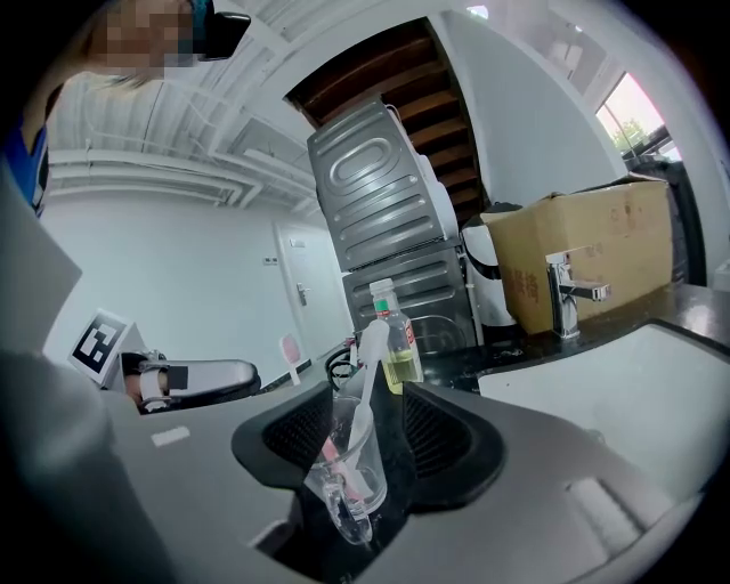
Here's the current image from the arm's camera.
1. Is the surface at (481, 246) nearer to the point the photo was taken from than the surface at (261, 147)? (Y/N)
Y.
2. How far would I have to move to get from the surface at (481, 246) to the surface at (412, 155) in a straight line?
82.8 cm.
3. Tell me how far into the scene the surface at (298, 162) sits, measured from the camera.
176.2 cm.
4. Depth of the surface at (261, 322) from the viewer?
179.2 cm.
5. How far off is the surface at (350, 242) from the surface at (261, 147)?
177.2 cm.
